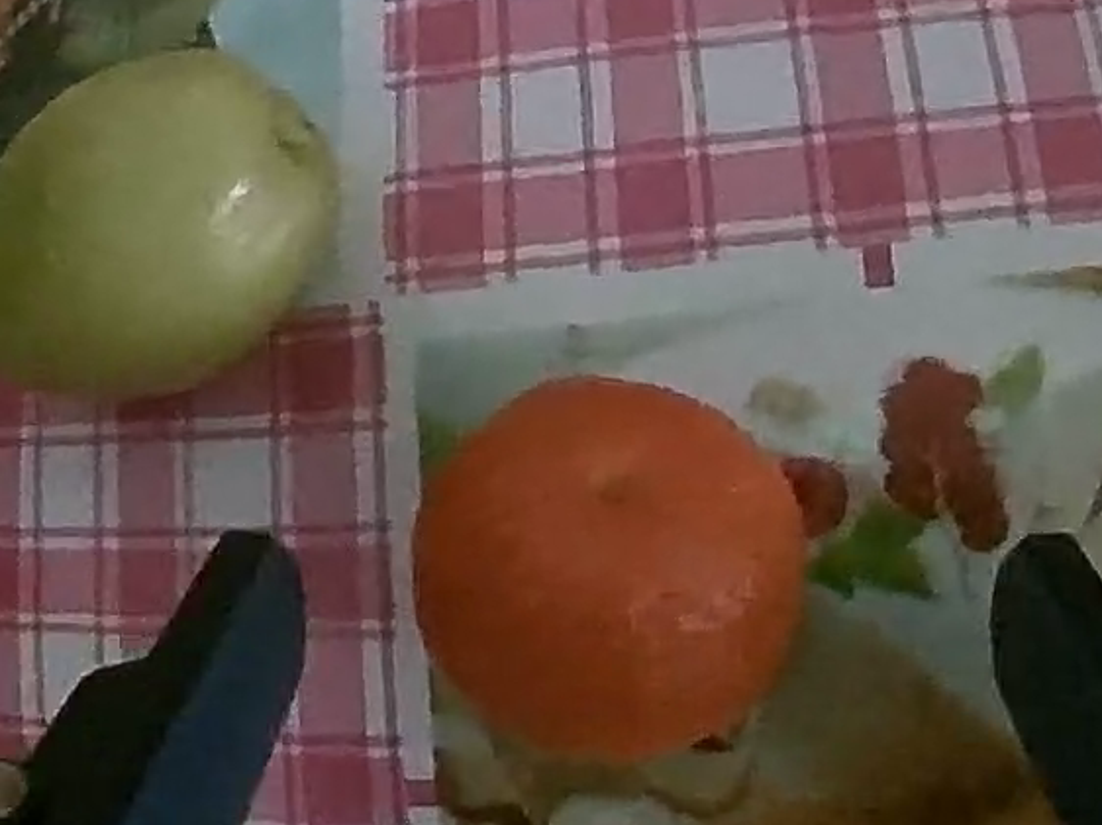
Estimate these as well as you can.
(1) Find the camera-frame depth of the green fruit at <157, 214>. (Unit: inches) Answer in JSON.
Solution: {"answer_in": 4.8}
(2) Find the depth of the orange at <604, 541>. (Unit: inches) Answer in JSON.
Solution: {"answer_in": 4.2}
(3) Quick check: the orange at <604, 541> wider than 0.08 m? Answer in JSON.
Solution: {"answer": false}
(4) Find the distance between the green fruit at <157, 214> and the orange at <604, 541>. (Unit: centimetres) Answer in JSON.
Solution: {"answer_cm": 5.8}
